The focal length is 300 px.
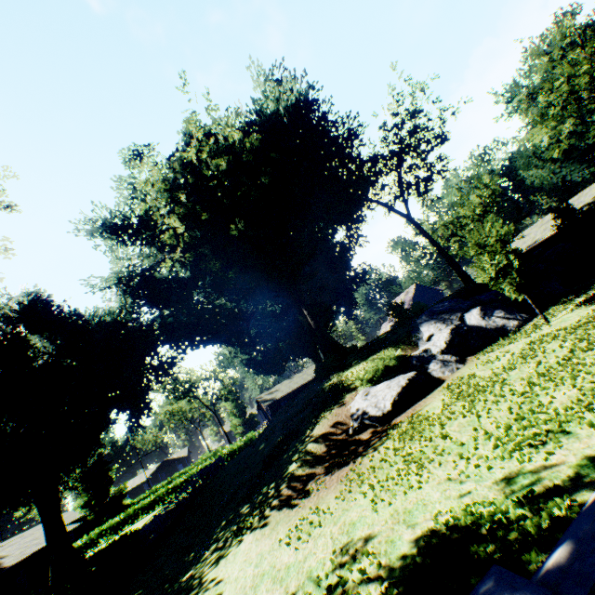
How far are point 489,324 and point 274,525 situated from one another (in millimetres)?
13757

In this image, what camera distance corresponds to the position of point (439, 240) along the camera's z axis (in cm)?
6306

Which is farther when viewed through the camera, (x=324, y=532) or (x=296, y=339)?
(x=296, y=339)

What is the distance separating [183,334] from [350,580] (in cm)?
2730

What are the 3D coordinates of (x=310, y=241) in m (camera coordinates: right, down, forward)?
(1.40, -5.83, 30.86)

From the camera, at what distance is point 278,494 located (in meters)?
10.6

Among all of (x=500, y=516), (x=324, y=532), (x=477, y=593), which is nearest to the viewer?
(x=477, y=593)

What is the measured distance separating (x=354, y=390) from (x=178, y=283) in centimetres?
2081

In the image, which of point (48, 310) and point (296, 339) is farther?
point (296, 339)

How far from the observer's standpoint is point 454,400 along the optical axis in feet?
32.6

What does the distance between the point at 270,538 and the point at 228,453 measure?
117 ft

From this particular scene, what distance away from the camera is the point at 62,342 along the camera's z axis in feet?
96.7

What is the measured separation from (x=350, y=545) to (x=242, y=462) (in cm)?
1884

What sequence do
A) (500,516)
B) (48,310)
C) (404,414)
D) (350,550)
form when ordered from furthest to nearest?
(48,310) → (404,414) → (350,550) → (500,516)

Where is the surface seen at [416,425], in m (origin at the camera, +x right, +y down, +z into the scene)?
(3.87, 4.17, 9.70)

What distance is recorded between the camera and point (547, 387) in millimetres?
6984

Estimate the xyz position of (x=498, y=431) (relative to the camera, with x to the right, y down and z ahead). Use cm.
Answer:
(434, 290, 642)

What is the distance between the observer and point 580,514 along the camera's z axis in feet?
7.97

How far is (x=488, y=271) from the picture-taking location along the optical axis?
1272cm

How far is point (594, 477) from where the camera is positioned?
385cm

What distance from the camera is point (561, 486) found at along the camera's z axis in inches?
158

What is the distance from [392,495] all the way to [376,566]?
1.98 meters

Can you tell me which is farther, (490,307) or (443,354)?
(490,307)
